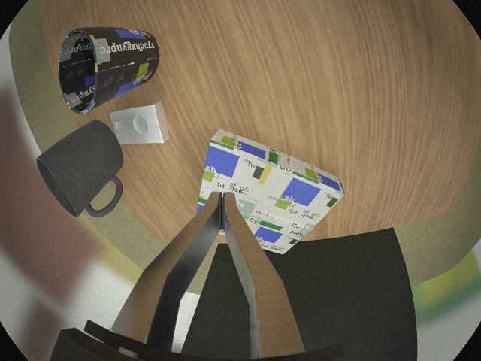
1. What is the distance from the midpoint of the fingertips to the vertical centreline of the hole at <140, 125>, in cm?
12
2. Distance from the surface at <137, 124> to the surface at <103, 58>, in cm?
10
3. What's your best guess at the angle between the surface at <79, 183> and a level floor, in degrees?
90
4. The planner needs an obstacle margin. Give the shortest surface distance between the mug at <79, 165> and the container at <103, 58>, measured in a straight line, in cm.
8
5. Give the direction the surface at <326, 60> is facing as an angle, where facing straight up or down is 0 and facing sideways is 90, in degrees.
0
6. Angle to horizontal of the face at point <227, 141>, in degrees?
89
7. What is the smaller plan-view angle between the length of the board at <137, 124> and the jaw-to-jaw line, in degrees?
4
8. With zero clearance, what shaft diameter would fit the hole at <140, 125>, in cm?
2
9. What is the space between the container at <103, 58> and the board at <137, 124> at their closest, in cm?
2
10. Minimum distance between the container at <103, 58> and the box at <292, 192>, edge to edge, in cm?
9
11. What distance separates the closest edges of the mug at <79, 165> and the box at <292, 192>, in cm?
12
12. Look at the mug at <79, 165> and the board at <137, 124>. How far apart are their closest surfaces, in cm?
2
